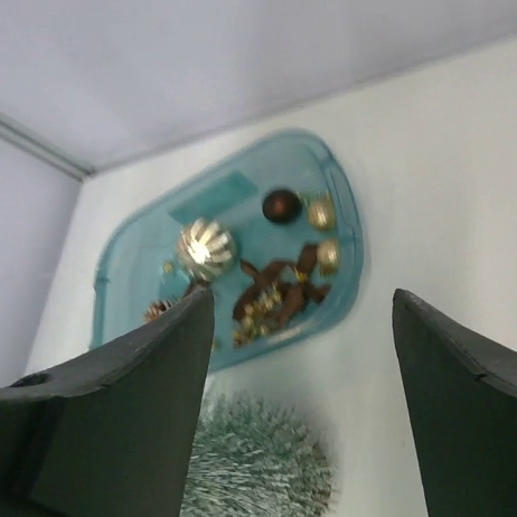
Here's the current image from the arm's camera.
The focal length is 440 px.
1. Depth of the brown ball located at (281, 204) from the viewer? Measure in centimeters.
53.2
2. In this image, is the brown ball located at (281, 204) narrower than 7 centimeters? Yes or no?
Yes
